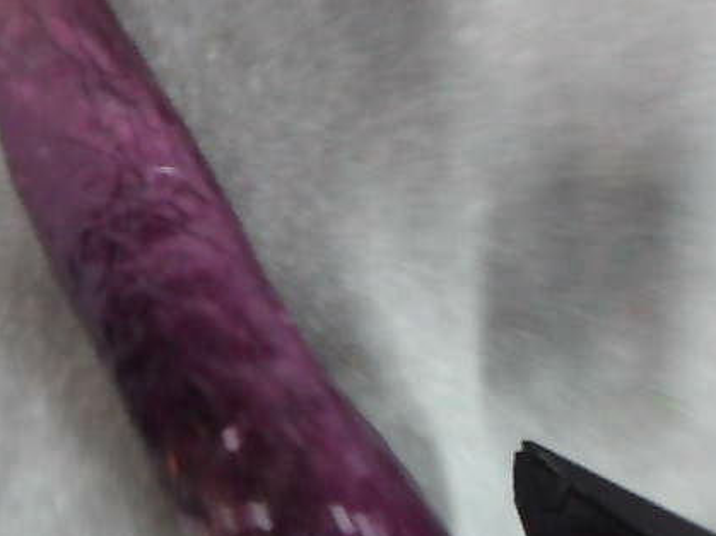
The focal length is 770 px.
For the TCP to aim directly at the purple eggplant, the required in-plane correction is 0.8 centimeters left and 2.6 centimeters up.
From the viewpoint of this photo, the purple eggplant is 12.3 centimeters away.
